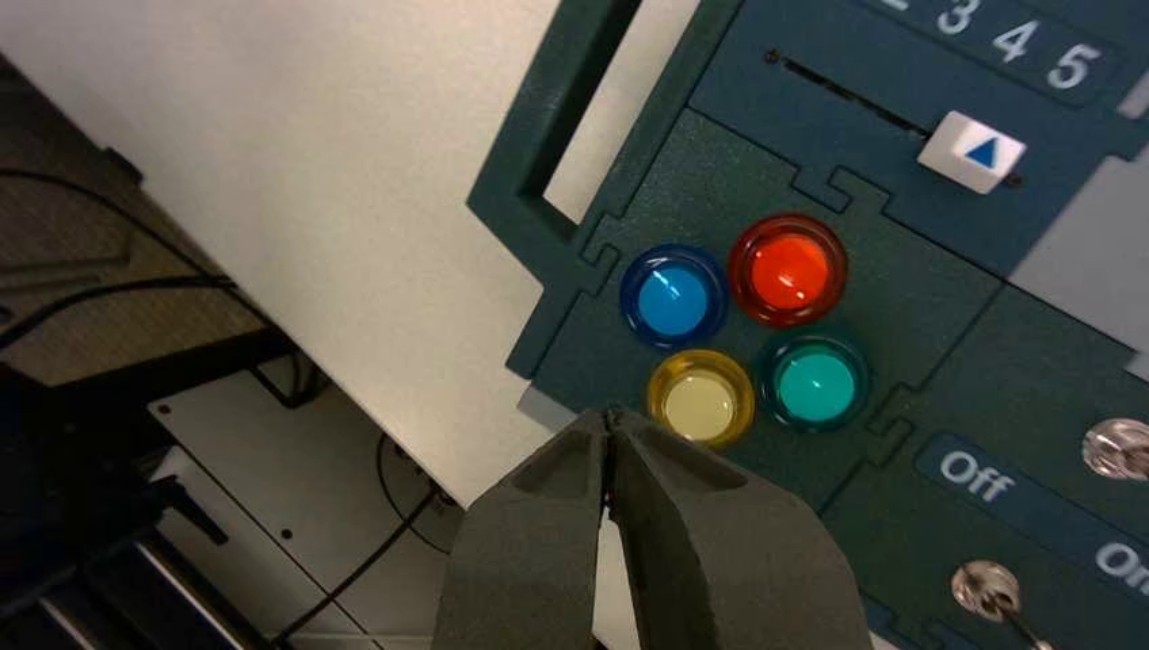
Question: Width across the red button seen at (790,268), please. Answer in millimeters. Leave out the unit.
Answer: 32

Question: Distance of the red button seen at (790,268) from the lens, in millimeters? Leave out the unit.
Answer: 159

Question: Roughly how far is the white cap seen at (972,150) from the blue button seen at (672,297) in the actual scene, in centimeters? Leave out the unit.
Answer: 8.1

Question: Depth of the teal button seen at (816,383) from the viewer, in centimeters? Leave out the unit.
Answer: 16.2

